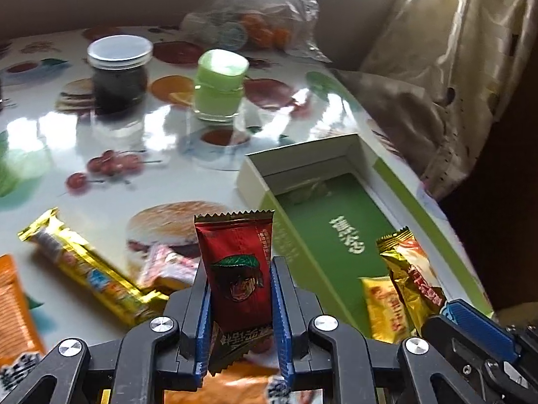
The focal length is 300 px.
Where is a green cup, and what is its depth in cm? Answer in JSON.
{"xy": [220, 86], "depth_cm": 28.6}
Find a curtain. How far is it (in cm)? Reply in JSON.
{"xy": [463, 32], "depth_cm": 44.1}
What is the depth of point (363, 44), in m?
0.66
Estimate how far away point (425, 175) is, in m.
0.58
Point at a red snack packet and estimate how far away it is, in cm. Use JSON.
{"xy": [239, 277], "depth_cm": 10.2}
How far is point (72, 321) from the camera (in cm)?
16.3
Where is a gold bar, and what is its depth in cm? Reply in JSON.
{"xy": [90, 270], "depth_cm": 16.8}
